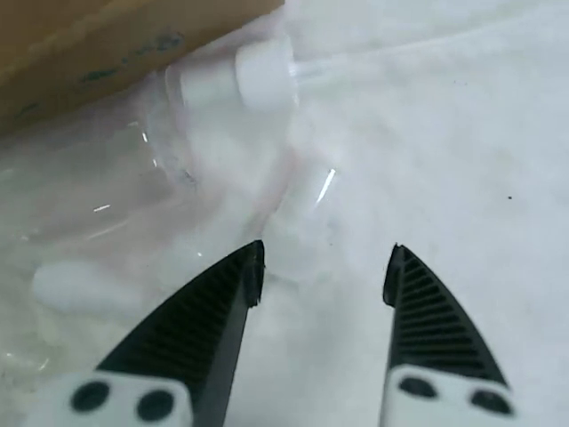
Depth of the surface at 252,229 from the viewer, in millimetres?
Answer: 158 mm
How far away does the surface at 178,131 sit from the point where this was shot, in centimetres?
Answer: 15.9 cm
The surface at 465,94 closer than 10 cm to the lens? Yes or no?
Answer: No
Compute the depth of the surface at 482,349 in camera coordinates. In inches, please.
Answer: 3.4 in
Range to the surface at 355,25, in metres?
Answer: 0.148 m
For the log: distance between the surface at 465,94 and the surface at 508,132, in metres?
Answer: 0.021 m
